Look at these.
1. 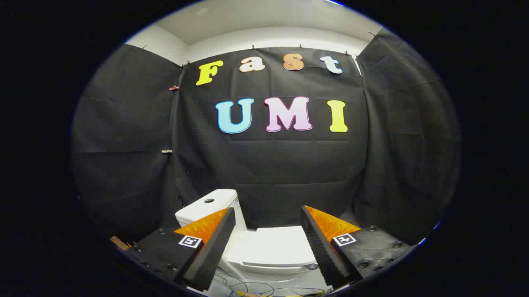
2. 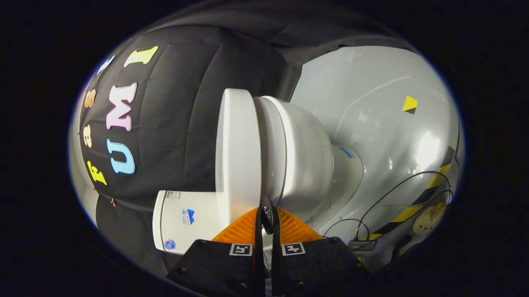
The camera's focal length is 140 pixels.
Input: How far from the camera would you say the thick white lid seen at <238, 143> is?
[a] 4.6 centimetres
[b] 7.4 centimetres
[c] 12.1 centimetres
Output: [c]
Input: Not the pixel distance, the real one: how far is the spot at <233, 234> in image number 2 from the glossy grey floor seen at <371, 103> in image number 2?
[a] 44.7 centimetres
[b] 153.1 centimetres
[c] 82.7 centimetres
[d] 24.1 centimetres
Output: [a]
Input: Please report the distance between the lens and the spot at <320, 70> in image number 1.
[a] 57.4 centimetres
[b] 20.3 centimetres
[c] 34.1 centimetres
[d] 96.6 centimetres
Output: [d]
